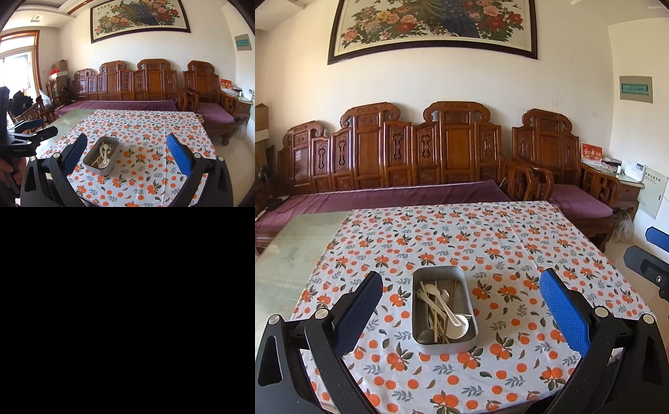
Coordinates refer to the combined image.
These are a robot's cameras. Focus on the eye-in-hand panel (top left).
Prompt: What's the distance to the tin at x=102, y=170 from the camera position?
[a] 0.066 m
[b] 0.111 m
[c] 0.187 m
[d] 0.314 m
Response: [d]

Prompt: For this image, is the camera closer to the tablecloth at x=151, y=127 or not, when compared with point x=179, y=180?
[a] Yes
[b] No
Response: [b]

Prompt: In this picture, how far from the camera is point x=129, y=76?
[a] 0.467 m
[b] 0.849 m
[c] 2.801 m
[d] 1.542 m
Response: [d]

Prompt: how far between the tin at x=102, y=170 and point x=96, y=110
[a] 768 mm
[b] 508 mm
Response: [a]

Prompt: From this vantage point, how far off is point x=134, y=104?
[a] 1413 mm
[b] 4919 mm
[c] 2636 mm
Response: [a]

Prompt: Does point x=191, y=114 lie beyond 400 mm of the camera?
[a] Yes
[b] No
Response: [a]

